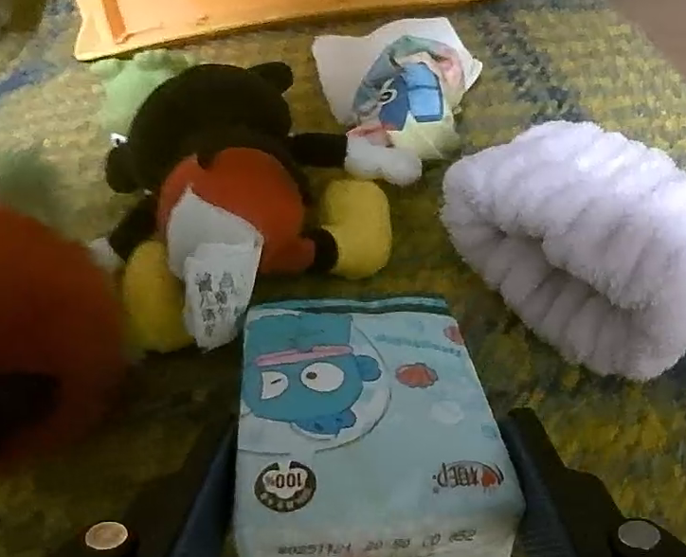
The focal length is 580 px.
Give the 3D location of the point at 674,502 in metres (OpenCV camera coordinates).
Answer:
(0.081, 0.056, 0.119)

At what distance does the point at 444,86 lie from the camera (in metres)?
0.202

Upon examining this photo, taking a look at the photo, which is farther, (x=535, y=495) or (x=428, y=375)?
(x=428, y=375)

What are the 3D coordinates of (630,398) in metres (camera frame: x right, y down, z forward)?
(0.077, 0.033, 0.142)

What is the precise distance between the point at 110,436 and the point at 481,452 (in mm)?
113

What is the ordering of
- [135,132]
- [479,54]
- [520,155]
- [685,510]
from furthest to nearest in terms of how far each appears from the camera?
[479,54], [135,132], [520,155], [685,510]

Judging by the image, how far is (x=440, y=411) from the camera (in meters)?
0.108

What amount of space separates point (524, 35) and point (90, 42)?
282mm

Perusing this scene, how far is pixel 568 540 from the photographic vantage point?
2.89 inches

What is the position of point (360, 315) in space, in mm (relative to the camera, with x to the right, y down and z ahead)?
(4, 9, 135)

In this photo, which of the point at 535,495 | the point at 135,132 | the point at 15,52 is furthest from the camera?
the point at 15,52

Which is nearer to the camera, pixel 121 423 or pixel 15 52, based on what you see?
pixel 121 423

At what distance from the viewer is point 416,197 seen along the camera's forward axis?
0.212 meters

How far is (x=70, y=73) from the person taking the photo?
36.2cm

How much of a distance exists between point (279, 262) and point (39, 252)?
6.5 centimetres

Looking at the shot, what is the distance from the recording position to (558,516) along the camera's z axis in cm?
7.9

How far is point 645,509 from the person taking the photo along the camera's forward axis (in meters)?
0.120

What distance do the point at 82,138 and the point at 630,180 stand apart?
268 millimetres

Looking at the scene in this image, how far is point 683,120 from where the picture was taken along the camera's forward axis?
0.224 m

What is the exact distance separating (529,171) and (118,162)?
0.532 ft

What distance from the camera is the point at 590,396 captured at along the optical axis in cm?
14.5

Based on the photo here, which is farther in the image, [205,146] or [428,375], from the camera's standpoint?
[205,146]

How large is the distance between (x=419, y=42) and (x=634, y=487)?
0.584 ft
